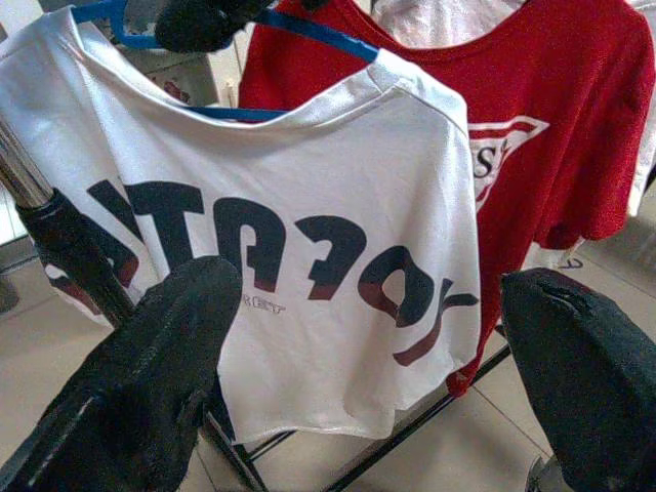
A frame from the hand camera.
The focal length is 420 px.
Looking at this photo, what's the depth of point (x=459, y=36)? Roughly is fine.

0.39 meters, roughly.

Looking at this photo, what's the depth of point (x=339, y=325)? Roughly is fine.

0.42 meters, roughly.

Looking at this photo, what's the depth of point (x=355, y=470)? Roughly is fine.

0.83 meters, roughly.

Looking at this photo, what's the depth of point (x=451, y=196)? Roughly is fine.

0.28 meters, roughly.

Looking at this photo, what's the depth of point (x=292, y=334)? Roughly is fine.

0.43 meters, roughly.

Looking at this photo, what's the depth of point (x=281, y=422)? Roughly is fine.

0.54 meters, roughly.

